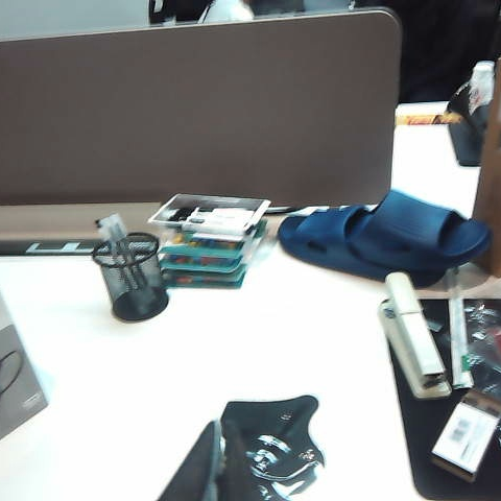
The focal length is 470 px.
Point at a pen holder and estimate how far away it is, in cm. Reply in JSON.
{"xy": [128, 263], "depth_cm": 62.2}
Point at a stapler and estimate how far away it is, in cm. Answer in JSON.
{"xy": [400, 312], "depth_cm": 55.5}
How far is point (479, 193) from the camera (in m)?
0.677
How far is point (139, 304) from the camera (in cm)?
66.0
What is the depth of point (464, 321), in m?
0.598
